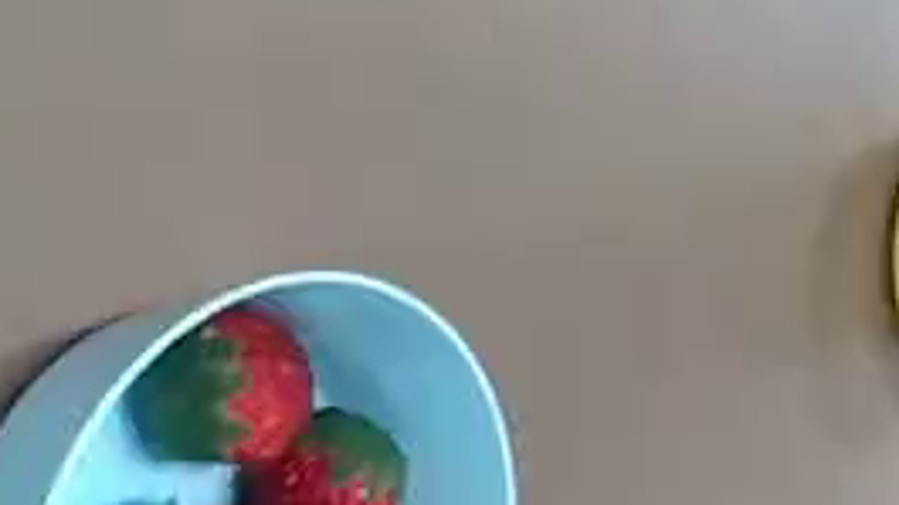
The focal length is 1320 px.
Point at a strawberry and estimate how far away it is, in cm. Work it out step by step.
Pixel: (225, 398)
Endpoints: (222, 313), (222, 459)
Span in the image = 459 - 313 = 146 px
True span ≈ 2.8 cm
Depth = focal length · true span / span in the image = 1320 · 2.8 / 146 = 25.3 cm
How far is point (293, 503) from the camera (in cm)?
27.0
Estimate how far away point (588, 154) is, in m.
0.366
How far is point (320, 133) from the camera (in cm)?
29.7
